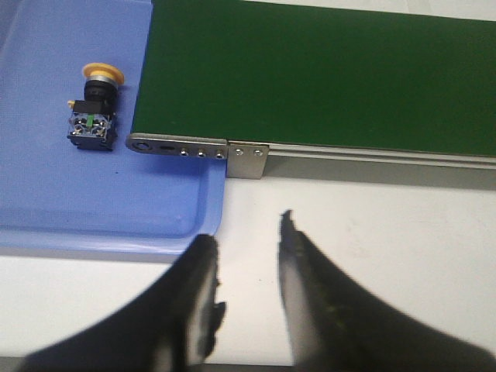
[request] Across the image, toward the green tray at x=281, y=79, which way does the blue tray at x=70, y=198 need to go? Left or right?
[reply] Right
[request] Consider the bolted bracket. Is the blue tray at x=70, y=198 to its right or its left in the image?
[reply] Left
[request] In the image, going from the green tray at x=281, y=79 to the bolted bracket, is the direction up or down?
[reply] Down
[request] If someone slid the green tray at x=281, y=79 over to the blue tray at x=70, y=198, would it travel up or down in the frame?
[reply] Down
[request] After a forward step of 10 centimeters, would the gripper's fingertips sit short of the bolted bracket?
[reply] Yes
